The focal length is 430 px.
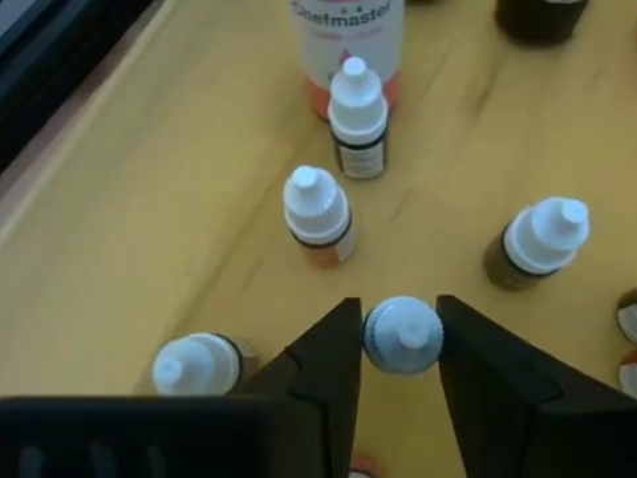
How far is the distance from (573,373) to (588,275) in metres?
0.084

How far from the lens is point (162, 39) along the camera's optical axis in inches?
7.18

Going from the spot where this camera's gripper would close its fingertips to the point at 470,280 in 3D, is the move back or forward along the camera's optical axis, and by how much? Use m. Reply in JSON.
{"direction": "forward", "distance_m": 0.028}

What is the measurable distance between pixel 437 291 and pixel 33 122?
16.4 cm

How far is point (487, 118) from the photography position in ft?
0.499

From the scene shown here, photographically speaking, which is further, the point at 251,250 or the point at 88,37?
the point at 88,37

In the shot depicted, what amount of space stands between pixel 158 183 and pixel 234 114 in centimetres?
3.8

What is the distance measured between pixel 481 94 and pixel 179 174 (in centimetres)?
11.5

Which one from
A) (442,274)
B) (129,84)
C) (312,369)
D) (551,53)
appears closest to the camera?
(312,369)

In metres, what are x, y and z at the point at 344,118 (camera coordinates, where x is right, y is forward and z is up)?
(0.007, 0.119, 0.033)

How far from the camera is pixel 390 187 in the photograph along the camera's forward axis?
0.488 feet

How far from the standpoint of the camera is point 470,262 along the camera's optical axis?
0.450 ft

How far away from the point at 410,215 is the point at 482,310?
0.039 meters

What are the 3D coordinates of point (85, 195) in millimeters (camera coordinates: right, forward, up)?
(-83, 164, 15)

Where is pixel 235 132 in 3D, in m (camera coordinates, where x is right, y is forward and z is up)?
(-0.030, 0.163, 0.040)

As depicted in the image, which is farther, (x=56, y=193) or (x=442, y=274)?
(x=56, y=193)

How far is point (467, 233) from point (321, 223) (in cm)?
5.7

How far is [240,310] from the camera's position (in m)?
0.143

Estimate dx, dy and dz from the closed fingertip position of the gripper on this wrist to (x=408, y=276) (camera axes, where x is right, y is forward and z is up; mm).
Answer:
(8, 31, 8)

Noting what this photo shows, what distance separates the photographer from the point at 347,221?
0.120 m

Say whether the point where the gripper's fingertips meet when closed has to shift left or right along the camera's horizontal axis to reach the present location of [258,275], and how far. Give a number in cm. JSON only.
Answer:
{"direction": "left", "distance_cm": 4.1}

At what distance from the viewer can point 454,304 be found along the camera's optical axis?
0.316 ft

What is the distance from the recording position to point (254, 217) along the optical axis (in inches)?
5.98

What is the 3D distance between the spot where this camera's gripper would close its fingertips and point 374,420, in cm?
3.9

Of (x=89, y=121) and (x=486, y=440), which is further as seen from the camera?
(x=89, y=121)

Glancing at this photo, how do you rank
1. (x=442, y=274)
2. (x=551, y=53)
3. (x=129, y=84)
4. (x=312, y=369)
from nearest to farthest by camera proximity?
1. (x=312, y=369)
2. (x=442, y=274)
3. (x=551, y=53)
4. (x=129, y=84)

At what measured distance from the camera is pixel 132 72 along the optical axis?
179mm
